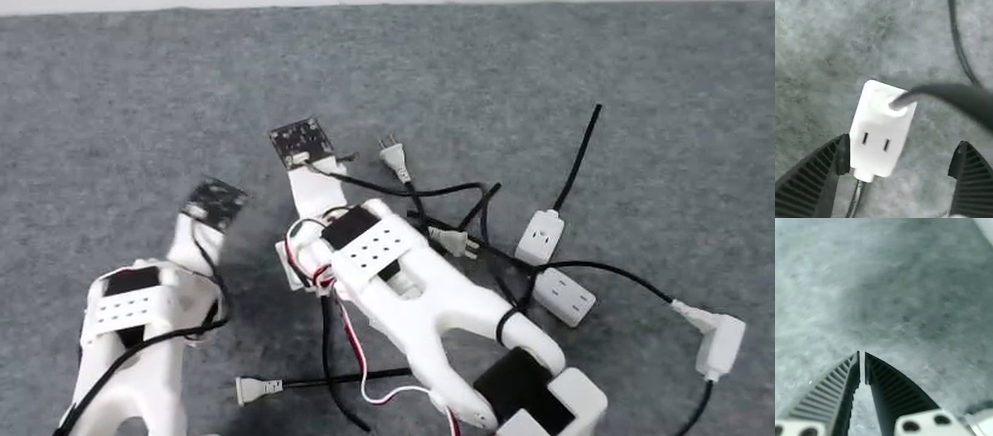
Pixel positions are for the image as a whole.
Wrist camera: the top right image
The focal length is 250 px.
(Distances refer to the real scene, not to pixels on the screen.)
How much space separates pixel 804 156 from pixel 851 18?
0.091m

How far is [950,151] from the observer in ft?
0.505

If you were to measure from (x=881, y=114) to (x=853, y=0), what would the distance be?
72mm

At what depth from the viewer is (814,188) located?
3.62 inches

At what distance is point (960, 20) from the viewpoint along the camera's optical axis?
0.483 feet

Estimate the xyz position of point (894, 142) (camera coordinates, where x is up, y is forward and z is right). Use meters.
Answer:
(-0.018, 0.138, 0.006)

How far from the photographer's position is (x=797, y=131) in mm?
158

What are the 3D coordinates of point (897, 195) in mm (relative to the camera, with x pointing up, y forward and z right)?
(-54, 158, 8)

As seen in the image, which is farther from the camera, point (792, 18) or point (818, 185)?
point (792, 18)

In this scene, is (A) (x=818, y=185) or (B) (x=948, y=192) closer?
(A) (x=818, y=185)

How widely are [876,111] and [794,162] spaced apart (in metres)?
0.067

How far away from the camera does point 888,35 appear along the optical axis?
0.150 metres

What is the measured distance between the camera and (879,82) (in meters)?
0.152

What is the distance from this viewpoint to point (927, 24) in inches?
5.84

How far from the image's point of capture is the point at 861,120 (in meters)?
0.137

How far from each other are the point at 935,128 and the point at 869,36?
6.8cm

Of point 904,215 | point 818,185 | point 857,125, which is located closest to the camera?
point 818,185
